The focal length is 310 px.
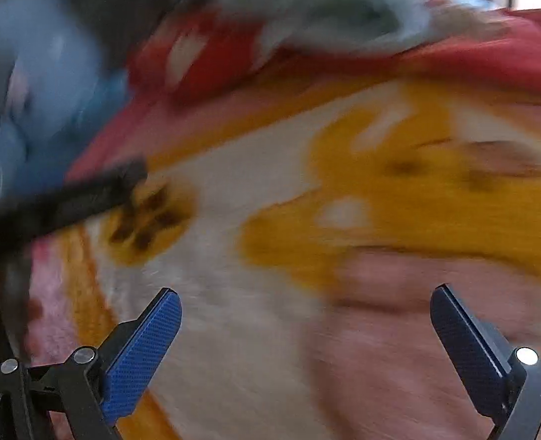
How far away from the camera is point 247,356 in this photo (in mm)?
165

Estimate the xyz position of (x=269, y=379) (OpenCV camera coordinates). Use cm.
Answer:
(-0.2, 8.8, 15.3)

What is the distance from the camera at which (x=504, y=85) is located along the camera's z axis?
0.26m

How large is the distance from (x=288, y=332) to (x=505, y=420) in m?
0.14

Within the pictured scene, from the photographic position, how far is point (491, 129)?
227 millimetres

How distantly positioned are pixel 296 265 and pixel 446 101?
235 mm

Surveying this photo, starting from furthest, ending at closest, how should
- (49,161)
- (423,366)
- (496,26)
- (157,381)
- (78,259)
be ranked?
(49,161)
(496,26)
(78,259)
(157,381)
(423,366)

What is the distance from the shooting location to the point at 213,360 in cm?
16.7

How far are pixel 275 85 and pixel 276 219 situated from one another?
19.2cm

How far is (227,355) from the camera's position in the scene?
167 mm

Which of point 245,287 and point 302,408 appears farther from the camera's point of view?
point 245,287

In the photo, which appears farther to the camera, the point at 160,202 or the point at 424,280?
the point at 160,202

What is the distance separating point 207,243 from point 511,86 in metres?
0.37

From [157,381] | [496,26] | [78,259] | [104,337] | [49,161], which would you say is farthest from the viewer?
[49,161]

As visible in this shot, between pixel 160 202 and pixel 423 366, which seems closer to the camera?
pixel 423 366

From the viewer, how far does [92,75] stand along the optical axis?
0.72 metres

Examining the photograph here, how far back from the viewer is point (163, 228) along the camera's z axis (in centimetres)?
22.6

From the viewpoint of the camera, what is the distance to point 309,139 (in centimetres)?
26.0

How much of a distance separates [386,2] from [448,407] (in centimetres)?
43.0

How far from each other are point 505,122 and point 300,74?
23.8cm

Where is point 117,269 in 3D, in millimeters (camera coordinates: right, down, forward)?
(-118, 38, 213)

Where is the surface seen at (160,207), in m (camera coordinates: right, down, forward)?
(-0.090, -0.010, 0.240)

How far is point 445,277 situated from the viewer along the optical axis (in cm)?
16.2
